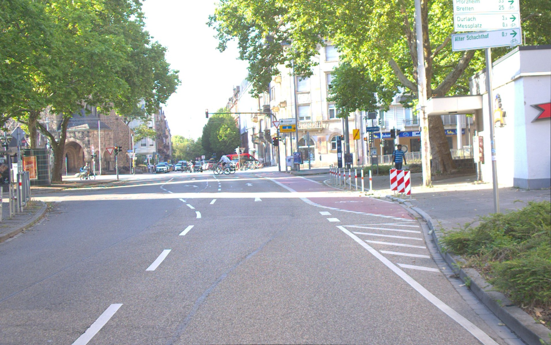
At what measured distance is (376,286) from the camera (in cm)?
1172

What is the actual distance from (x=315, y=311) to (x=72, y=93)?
54.6 m

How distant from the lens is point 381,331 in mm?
8703

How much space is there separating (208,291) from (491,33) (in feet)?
19.0

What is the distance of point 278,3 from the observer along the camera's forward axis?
4364 cm

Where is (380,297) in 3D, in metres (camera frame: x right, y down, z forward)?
(1.17, 1.39, 10.77)

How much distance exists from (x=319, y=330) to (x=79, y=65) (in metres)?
57.8

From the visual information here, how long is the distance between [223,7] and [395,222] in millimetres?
27285

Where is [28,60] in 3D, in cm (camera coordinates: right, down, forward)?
(-1522, -670, 6107)

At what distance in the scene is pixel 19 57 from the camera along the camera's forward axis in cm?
6233

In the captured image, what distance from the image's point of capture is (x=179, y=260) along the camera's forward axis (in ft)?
49.0

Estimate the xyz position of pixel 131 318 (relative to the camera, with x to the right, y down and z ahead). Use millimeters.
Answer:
(-1382, 1435, 9554)

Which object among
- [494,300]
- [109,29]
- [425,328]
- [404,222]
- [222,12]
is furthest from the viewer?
[109,29]

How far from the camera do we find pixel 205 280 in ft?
40.6

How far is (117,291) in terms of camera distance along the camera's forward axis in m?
11.4

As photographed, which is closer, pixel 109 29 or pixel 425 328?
pixel 425 328

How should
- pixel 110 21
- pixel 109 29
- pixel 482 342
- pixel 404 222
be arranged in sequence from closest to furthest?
pixel 482 342 < pixel 404 222 < pixel 110 21 < pixel 109 29

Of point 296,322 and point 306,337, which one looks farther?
point 296,322

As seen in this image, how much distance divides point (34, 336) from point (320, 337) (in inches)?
99.8

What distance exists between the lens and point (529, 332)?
8.14m

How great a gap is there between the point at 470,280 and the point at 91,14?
56.0m

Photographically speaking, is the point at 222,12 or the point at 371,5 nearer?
the point at 371,5

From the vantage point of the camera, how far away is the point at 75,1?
2549 inches
